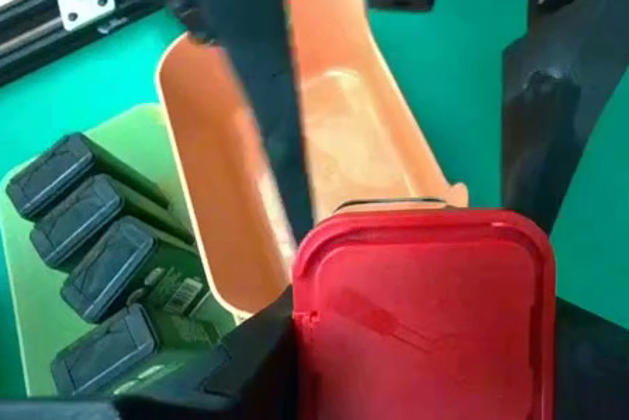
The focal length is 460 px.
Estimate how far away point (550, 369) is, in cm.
8.4
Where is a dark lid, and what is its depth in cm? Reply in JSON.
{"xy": [96, 360], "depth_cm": 23.1}
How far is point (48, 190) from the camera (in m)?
0.269
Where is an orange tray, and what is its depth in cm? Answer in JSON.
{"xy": [372, 161], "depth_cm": 33.3}
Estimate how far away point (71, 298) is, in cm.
24.4
